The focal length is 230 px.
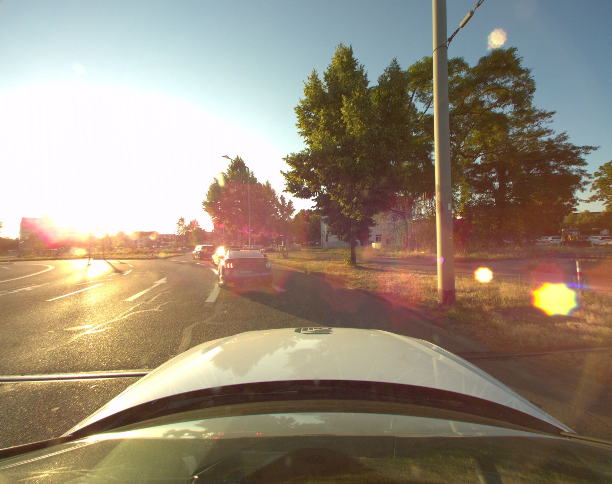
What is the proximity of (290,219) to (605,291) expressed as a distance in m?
18.0

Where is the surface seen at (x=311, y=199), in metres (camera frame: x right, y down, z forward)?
(0.06, -2.62, 14.83)

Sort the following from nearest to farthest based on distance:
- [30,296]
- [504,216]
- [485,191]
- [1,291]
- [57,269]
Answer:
[30,296] < [1,291] < [57,269] < [485,191] < [504,216]

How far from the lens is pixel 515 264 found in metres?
12.0

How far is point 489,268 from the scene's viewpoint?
10.7m

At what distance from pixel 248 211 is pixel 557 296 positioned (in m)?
25.8

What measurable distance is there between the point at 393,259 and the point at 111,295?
15.0m

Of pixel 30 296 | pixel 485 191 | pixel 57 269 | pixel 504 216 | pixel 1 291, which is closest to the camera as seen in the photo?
pixel 30 296

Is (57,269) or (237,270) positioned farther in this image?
(57,269)

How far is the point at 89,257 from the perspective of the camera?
37741 millimetres

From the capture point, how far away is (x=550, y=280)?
7.56 meters

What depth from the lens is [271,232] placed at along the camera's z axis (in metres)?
39.3

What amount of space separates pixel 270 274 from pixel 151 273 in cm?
740

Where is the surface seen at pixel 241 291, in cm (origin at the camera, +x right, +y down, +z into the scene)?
(-207, 151, 689)

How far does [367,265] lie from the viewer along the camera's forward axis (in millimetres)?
13023

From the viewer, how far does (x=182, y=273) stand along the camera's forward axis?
459 inches

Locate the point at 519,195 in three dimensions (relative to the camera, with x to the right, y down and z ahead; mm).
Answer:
(18011, -3817, 19758)

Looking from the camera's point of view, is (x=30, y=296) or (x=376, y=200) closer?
(x=30, y=296)

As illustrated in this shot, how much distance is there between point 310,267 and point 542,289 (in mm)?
8460

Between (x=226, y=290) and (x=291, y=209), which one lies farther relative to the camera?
(x=291, y=209)

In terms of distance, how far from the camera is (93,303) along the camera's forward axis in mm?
5660

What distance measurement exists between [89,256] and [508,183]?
2260 inches

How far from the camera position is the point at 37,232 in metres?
78.2
